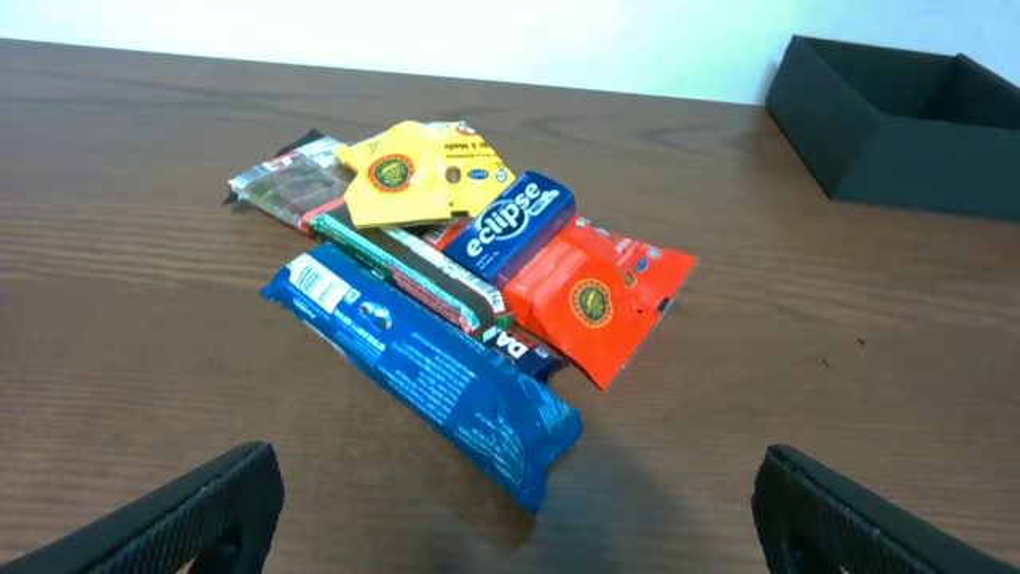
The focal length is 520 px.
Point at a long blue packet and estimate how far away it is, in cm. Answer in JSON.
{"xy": [423, 375], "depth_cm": 23.7}
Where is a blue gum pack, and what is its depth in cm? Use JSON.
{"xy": [507, 216], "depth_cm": 30.1}
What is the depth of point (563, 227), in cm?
31.6
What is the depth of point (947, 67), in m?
0.543
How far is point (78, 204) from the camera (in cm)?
35.5
